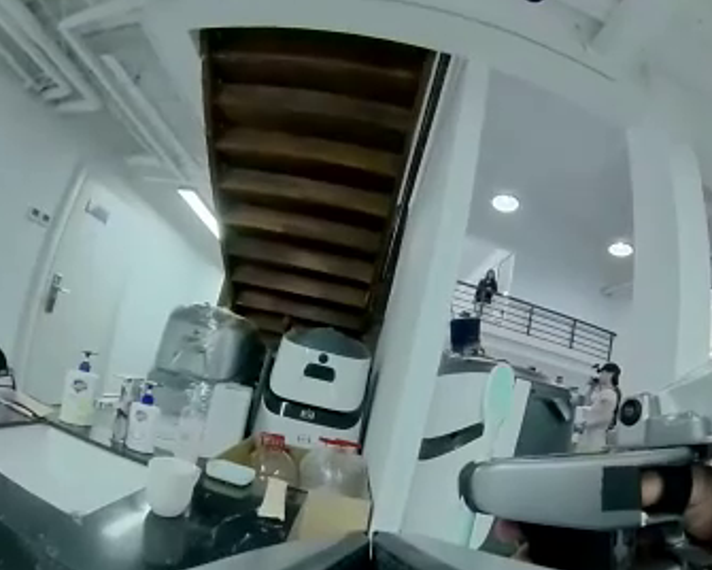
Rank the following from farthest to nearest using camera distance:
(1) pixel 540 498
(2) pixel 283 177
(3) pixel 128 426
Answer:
(2) pixel 283 177 > (3) pixel 128 426 > (1) pixel 540 498

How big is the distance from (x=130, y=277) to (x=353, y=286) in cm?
246.3

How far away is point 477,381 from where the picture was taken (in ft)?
3.941

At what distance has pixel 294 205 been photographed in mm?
2269

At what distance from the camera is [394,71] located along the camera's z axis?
5.397 ft

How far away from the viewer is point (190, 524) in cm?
37.6

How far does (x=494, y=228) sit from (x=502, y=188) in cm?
107.9

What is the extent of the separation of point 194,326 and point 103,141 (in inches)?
86.13

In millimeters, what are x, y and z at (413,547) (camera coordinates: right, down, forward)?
(18, 82, 78)

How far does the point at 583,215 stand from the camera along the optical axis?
4964mm

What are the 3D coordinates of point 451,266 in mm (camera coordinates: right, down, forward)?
(315, -66, 1059)

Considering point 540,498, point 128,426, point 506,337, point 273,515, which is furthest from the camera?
point 506,337

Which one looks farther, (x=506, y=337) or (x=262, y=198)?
(x=506, y=337)

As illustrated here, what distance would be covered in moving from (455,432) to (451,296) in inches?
22.39

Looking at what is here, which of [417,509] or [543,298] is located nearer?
[417,509]

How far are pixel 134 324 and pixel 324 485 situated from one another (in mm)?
3221

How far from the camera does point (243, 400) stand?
1333 mm

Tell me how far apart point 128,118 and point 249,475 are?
108.31 inches

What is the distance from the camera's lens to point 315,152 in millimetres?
1996

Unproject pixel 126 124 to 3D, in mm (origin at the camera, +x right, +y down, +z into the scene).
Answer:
(-1760, -1348, 2226)

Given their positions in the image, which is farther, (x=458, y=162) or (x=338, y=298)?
(x=338, y=298)

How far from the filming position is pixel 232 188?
7.150 ft

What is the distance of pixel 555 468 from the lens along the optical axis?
0.104 meters
